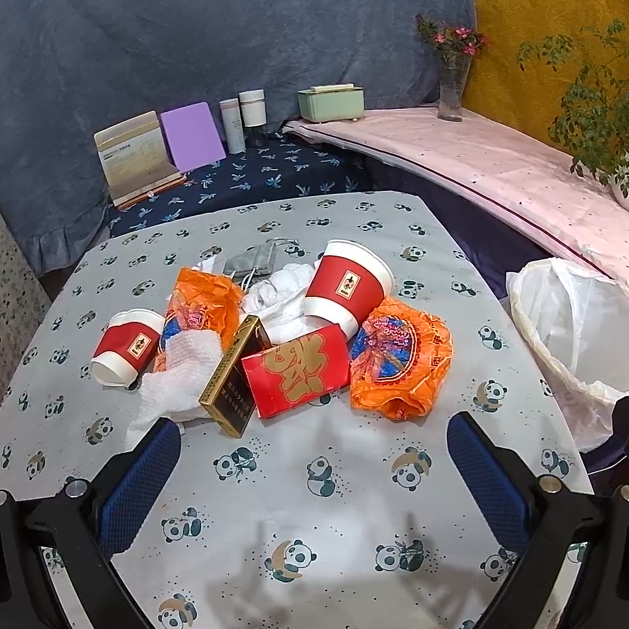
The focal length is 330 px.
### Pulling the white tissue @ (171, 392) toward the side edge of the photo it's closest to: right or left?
left

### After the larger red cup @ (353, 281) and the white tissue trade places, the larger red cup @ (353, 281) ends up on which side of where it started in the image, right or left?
left

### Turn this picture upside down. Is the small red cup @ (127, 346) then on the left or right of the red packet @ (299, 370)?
right

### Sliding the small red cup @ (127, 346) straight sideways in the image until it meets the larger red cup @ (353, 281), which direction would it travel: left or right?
right

